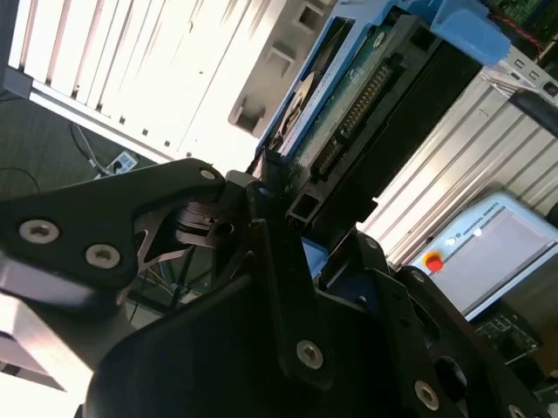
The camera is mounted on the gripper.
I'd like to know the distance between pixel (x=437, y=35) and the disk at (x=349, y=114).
Close to 3.3 cm.
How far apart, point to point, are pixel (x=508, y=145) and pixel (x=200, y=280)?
~133.6 cm
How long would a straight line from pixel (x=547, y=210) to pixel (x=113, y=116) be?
About 80.2 cm apart.
